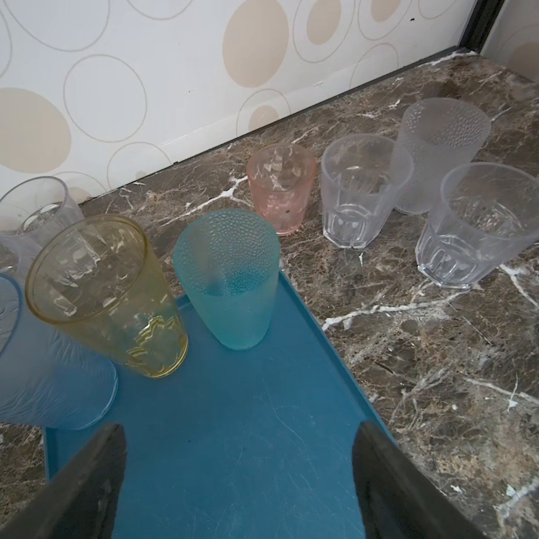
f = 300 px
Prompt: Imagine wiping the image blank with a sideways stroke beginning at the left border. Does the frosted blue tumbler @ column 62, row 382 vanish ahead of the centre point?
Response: yes

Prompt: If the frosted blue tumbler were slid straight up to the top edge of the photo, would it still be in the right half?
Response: no

